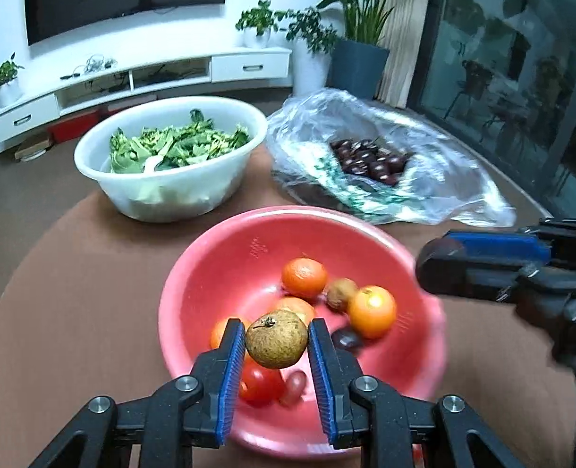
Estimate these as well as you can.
estimated depth of the pink bowl at pixel (x=207, y=283) - 20.9 centimeters
estimated depth of the tan round fruit at pixel (x=276, y=338) - 10.9 centimeters
estimated depth of the surface at (x=224, y=241) - 22.3 centimeters
estimated depth of the surface at (x=291, y=449) - 11.4 centimeters
estimated depth of the surface at (x=307, y=316) - 20.4 centimeters
estimated depth of the surface at (x=292, y=120) - 33.0 centimeters
closer to camera (the surface at (x=394, y=48) vs the surface at (x=108, y=402)) - The surface at (x=108, y=402)
the surface at (x=79, y=388) depth value - 16.1 centimeters
